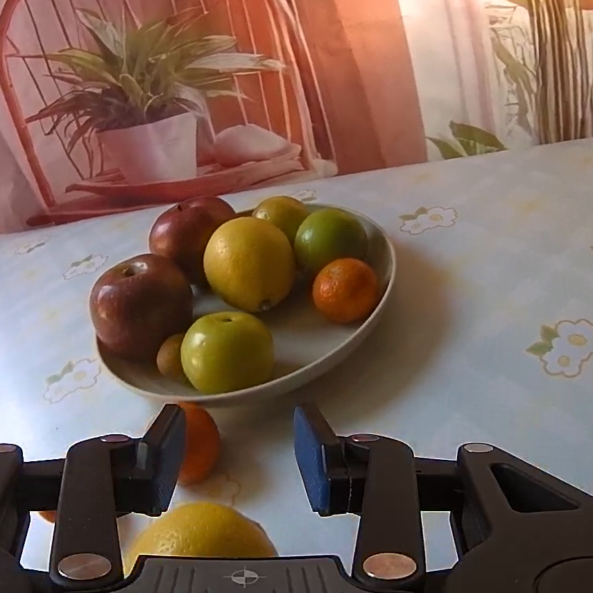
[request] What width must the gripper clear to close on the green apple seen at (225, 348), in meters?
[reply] Roughly 0.048 meters.
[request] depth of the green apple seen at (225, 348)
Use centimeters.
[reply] Roughly 25.8 centimeters.
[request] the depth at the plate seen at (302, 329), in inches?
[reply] Roughly 12.2 inches.
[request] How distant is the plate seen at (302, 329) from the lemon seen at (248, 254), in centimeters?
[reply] Roughly 5.5 centimeters.
